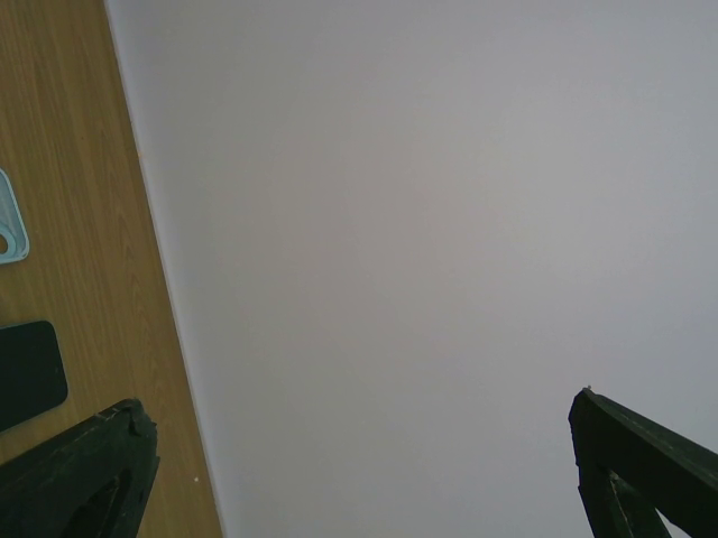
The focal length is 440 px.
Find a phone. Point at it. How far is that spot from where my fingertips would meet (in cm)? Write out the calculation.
Where the fingertips would meet: at (363, 421), depth ~ 9.6 cm
Phone: at (34, 383), depth ~ 33.0 cm
Ahead = object depth - fingertip depth = 33.0 - 9.6 = 23.4 cm
Right of the fingertips ~ -24.9 cm
Down from the fingertips ~ 5.3 cm
Distance = sqrt(ahead**2 + right**2 + down**2) = sqrt(23.4**2 + (-24.9)**2 + 5.3**2) = 34.6 cm
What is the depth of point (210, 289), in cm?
56.8
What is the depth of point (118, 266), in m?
0.462
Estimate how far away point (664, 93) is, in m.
0.469
